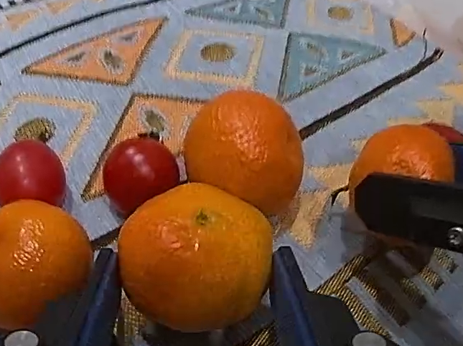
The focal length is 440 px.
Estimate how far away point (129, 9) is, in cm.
25.3
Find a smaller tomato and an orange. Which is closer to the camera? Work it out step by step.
Smaller tomato: pixel (142, 168), depth ≈ 15.0 cm
Orange: pixel (194, 253), depth ≈ 10.7 cm
Compare the depths: 10.7 < 15.0
Closer to the camera: orange
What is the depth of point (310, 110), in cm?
20.2
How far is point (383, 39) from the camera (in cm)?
24.6
